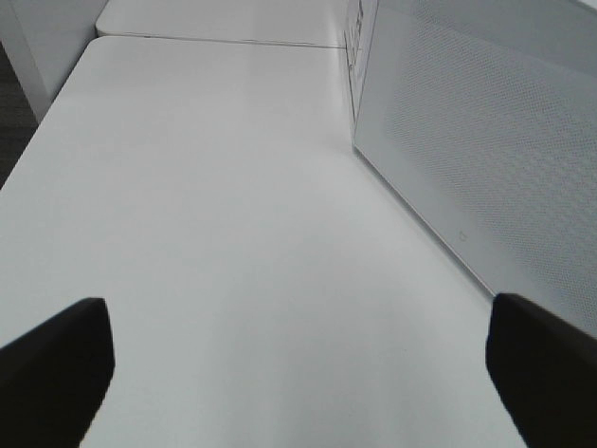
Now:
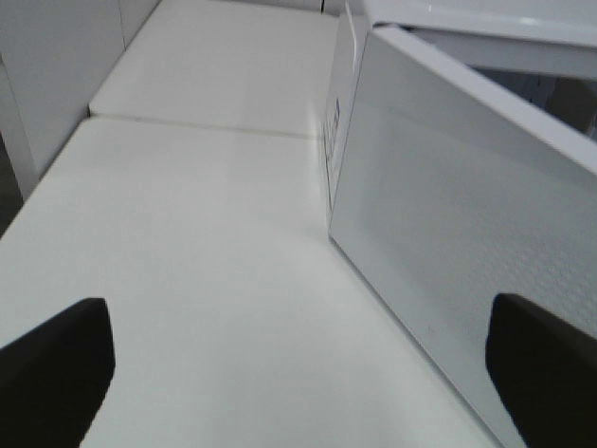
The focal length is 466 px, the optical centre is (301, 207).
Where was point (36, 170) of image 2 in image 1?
[47, 92]
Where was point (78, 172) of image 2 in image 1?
[90, 93]
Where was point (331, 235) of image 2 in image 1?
[355, 146]
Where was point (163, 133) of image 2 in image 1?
[174, 49]
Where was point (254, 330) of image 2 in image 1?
[279, 243]
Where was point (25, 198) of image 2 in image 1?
[40, 122]
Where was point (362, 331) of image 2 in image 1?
[390, 241]
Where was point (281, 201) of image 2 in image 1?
[302, 114]
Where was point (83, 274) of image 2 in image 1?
[105, 194]
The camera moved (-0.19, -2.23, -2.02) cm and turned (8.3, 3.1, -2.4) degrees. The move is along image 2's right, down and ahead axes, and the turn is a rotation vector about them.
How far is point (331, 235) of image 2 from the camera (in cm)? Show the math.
Match in image 1: (355, 146)
Lens distortion: small
With the camera's turn undone = (355, 146) rotated by (-8.3, -3.1, 2.4) degrees = (330, 216)
Shift in y = 216 - 235 = -19 px
Pixels from centre = 216 - 207 = 9 px
Depth = (focal length × move down - pixels from centre × move ahead) / shift = (466 × (-2.23) - 9 × (-2.02)) / (-19) = (-1039.18 - (-18.18)) / (-19) = -1021 / (-19) = 53.7 cm
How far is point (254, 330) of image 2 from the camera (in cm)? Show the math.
Match in image 1: (279, 243)
Lens distortion: small
With the camera's turn undone = (279, 243) rotated by (-8.3, -3.1, 2.4) degrees = (250, 311)
Shift in y = 311 - 330 = -19 px
Pixels from centre = 311 - 207 = 104 px
Depth = (focal length × move down - pixels from centre × move ahead) / shift = (466 × (-2.23) - 104 × (-2.02)) / (-19) = (-1039.18 - (-210.08)) / (-19) = -829.1 / (-19) = 43.6 cm
